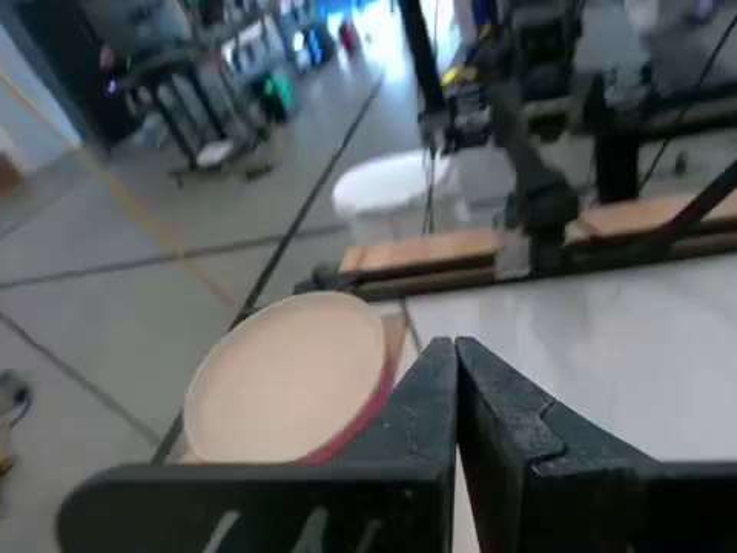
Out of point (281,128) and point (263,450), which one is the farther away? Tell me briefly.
Point (281,128), it's more distant.

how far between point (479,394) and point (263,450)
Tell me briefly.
Estimated: 0.37 m.

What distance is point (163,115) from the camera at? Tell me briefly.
It's roughly 4.23 m from the lens.

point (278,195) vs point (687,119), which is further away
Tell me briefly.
Point (278,195) is the more distant one.

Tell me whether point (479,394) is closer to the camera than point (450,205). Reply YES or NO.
YES

